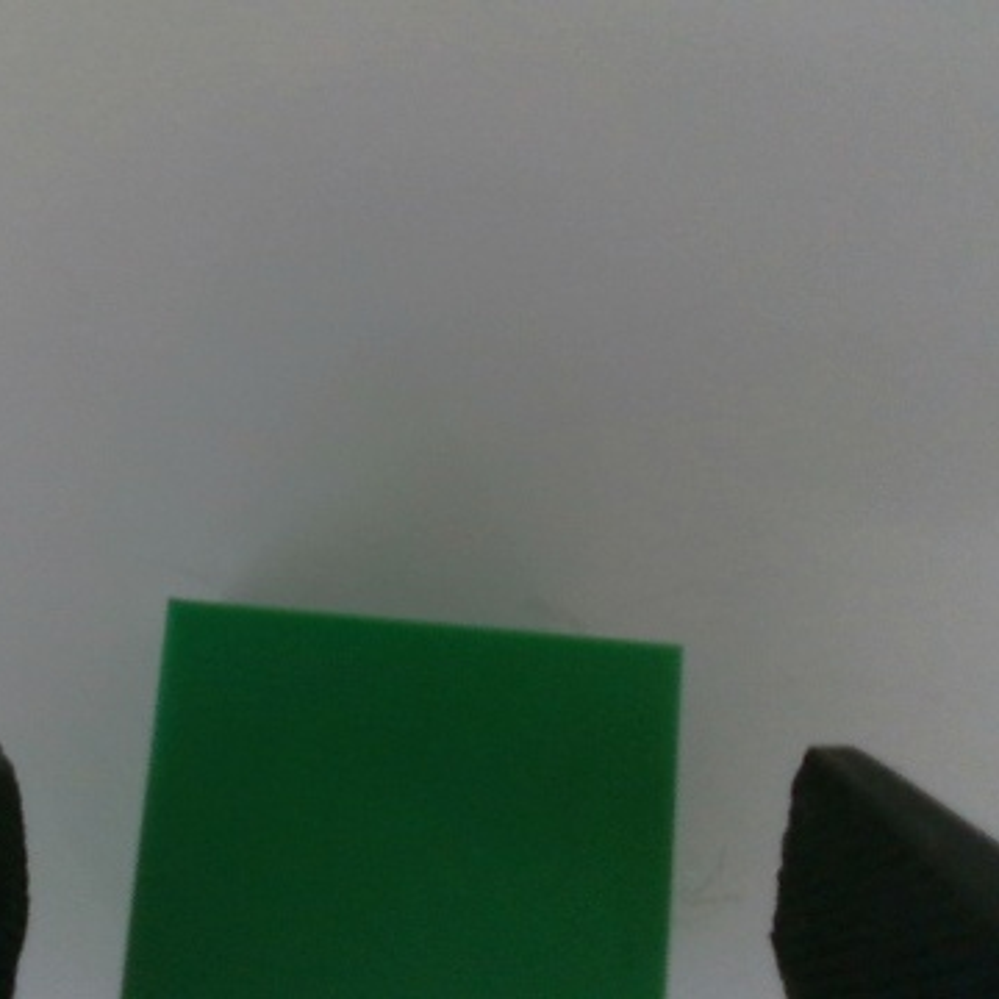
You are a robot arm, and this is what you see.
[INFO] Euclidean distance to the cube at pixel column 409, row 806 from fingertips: 0.3 cm
